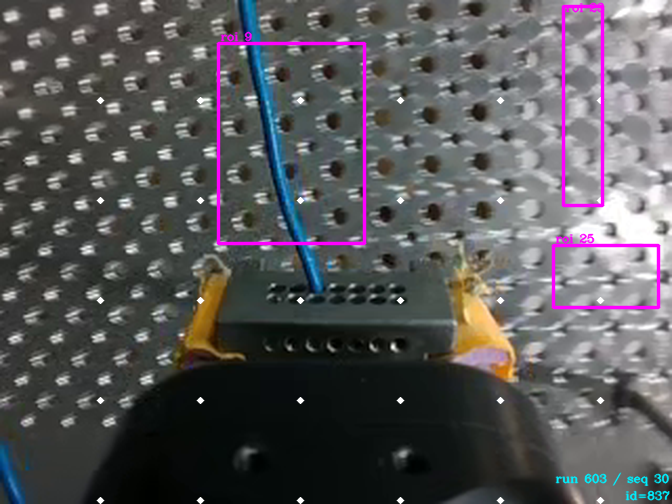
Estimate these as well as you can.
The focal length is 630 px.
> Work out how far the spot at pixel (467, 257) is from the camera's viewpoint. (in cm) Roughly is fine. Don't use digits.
Twenty-seven centimetres
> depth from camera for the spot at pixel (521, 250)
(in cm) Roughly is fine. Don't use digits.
Twenty-six centimetres
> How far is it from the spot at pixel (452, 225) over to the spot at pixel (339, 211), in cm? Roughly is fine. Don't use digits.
Five centimetres
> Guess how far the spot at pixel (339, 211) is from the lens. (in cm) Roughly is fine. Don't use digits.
Twenty-seven centimetres
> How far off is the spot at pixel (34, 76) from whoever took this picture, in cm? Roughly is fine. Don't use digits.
Twenty-seven centimetres
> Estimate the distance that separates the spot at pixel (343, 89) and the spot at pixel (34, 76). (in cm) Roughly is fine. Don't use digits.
Thirteen centimetres
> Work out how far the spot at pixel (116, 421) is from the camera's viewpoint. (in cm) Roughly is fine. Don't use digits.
Twenty-nine centimetres
